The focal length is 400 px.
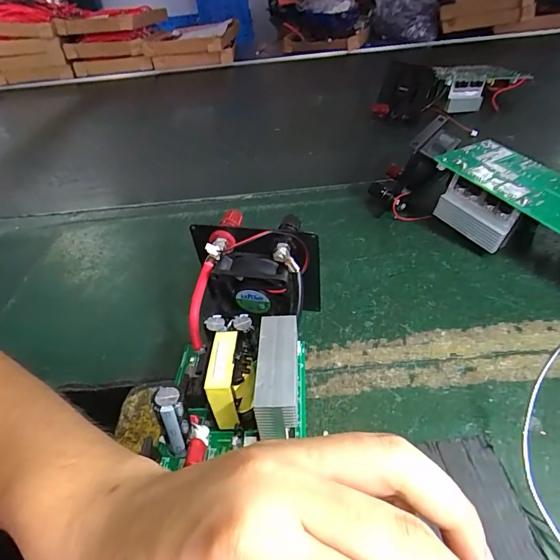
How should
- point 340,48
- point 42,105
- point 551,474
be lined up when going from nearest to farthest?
point 551,474 < point 340,48 < point 42,105

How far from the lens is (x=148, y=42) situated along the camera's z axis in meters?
1.124

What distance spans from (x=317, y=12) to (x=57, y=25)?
749 millimetres

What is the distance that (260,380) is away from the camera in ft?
0.763

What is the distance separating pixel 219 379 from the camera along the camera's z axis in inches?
9.23

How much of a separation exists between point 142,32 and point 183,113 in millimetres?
289

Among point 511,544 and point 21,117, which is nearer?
point 511,544

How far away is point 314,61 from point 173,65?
1.316ft

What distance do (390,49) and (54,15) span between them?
36.57 inches

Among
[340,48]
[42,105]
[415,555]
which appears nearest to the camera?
[415,555]

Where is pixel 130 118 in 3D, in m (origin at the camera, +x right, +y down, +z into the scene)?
(-0.449, -0.485, 1.213)

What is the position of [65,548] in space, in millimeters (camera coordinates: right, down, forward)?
(-79, 99, 149)

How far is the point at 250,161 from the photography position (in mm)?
1089

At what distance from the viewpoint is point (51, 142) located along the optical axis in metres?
1.283

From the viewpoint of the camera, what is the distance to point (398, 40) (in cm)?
108.0

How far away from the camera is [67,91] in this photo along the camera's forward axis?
121.4cm

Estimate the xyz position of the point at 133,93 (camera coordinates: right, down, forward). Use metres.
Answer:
(-0.427, -0.542, 1.179)

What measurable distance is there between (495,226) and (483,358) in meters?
0.129

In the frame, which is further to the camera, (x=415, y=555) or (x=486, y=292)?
(x=486, y=292)

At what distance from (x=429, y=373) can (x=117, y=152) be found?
4.097ft

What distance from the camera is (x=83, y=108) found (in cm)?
123.2

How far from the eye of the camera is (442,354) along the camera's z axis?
30.1cm

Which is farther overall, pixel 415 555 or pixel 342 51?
pixel 342 51
